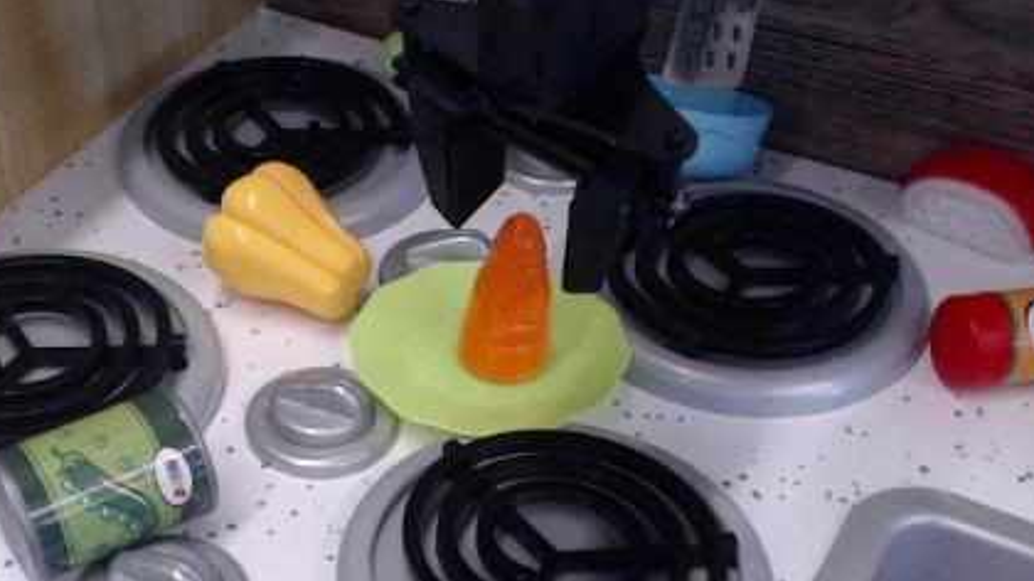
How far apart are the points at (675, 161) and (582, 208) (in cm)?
3.4
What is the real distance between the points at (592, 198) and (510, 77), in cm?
4.0
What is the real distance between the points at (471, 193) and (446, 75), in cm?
5.0
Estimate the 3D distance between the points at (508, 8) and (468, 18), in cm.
4.2
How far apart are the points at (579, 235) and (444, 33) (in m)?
0.07
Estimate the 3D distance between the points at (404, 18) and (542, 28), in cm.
5.9
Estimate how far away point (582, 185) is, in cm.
42.0
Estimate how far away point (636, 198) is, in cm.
42.3
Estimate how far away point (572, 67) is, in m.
0.40
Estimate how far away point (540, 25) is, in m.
0.39
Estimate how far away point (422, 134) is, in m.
0.45
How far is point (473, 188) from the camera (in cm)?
48.1
